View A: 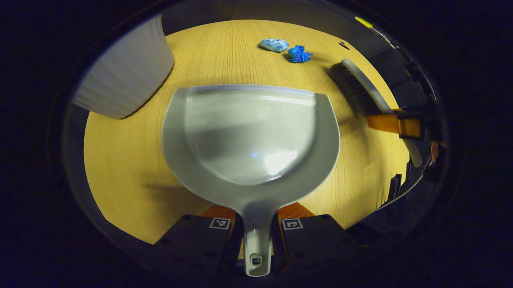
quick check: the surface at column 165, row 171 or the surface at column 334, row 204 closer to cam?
The surface at column 165, row 171.

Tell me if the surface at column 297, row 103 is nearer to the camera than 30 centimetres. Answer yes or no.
Yes.

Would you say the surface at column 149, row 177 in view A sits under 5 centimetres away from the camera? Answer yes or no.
No.

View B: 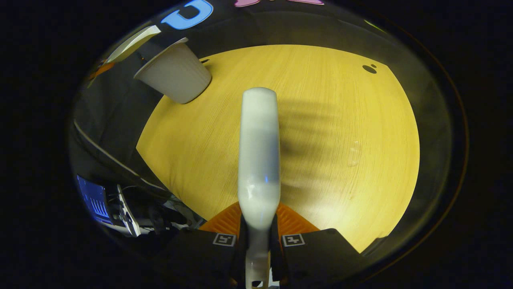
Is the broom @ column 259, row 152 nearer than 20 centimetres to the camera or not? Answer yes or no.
Yes.

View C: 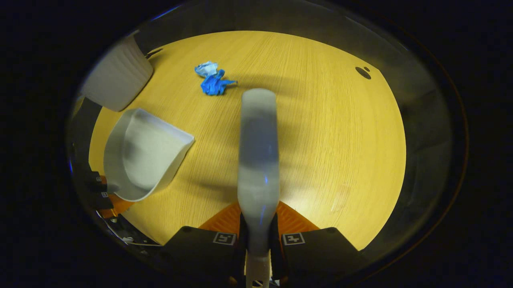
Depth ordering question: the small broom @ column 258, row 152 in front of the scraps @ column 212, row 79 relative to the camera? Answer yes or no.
Yes.

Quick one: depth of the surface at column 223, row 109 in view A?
13.8 centimetres.

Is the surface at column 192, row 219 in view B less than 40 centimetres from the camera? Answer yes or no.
No.

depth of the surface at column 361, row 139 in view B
19.3 centimetres.

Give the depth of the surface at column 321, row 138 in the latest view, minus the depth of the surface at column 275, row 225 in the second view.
9.8 centimetres.

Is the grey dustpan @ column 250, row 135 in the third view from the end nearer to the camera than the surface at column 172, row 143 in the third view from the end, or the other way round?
The surface at column 172, row 143 in the third view from the end.

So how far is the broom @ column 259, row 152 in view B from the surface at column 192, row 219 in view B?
119.8 centimetres.

